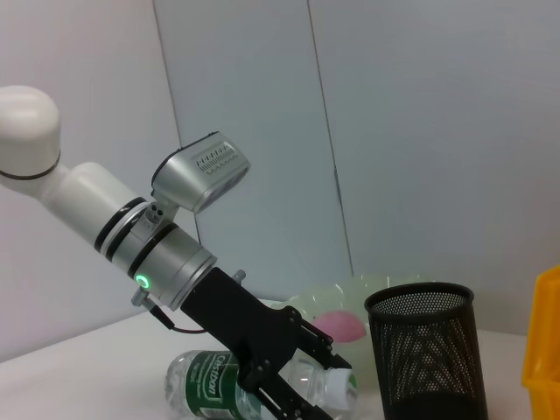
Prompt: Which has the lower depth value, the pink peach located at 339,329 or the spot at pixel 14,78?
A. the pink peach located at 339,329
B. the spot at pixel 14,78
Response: A

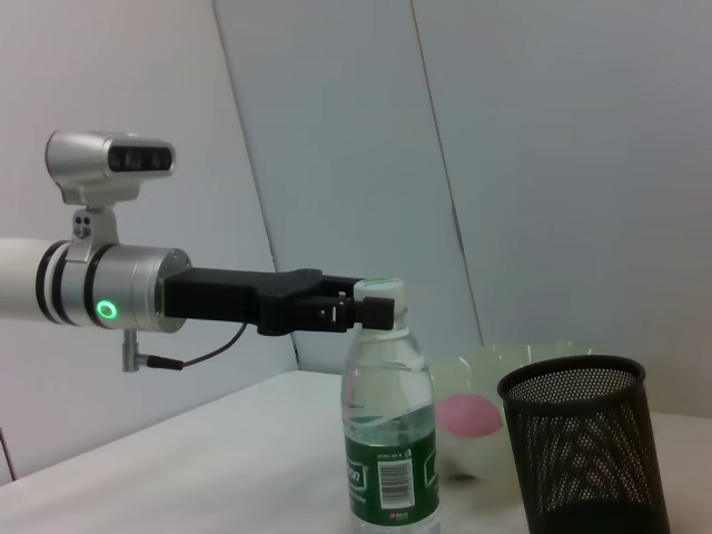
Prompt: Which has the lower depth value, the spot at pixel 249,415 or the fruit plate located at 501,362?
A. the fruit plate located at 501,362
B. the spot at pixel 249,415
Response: A

